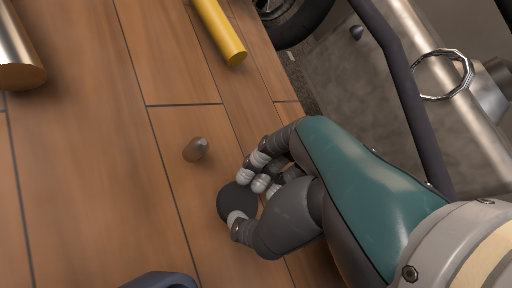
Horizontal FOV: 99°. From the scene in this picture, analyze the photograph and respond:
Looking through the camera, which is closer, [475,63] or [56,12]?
[56,12]

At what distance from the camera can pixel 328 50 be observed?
3.837 feet

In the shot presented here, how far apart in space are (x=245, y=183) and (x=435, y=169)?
75.5 centimetres

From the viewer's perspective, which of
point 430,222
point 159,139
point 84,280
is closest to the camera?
point 430,222

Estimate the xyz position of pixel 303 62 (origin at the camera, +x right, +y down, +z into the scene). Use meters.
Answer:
(0.280, -0.481, 1.293)

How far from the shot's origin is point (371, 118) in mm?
1063

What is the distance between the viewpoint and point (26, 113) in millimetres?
140

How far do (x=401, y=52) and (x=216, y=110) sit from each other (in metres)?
0.792

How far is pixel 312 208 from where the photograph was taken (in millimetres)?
94

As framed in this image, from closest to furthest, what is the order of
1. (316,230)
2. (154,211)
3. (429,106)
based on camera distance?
1. (316,230)
2. (154,211)
3. (429,106)

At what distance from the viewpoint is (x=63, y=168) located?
139 mm

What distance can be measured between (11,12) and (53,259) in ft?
0.501

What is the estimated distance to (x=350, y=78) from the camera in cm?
110.8

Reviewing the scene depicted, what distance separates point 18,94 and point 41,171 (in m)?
0.054

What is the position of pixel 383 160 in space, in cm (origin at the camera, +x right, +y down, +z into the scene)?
(5.4, 0.7, 9.3)

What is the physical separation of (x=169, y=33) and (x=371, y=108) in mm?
1048

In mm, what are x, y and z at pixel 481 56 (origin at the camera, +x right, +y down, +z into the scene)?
(1605, -623, 1561)

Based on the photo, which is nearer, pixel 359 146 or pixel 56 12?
pixel 359 146

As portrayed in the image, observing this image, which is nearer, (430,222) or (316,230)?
(430,222)

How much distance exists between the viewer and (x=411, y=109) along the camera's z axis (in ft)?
2.373

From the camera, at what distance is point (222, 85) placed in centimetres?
25.2

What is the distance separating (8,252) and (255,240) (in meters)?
0.127

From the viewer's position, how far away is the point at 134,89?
0.617 feet
